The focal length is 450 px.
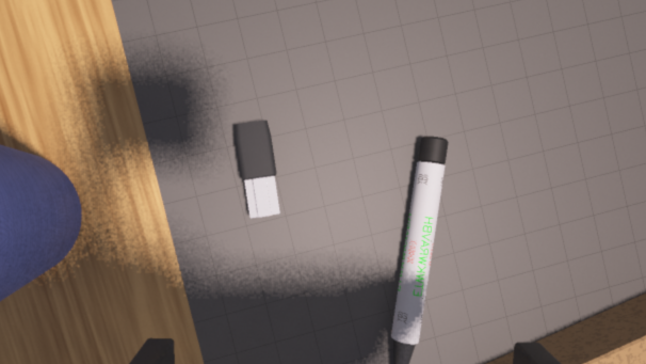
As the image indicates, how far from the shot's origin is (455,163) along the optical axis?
193 millimetres

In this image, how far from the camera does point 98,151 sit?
0.18 metres

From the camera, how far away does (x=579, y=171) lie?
0.655ft

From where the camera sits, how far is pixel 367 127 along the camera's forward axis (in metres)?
0.19

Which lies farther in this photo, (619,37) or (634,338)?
(619,37)

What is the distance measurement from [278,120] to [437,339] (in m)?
0.12

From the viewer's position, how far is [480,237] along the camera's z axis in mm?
195

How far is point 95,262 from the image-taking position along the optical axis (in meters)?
0.18

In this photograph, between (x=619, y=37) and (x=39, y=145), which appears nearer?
(x=39, y=145)

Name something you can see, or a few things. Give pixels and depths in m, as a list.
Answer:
- plug [257,167]: 0.172 m
- marker [418,250]: 0.180 m

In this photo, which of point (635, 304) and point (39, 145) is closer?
point (39, 145)

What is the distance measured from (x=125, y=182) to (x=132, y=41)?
0.184 ft

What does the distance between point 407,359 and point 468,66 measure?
0.409 feet

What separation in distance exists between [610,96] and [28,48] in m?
0.24

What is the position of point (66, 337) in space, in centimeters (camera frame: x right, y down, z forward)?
(-10.2, 6.2, 17.7)

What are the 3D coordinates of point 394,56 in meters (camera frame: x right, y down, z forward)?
(0.030, -0.053, 0.190)

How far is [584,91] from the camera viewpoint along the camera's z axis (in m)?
0.20

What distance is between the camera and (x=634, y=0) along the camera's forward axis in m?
0.20
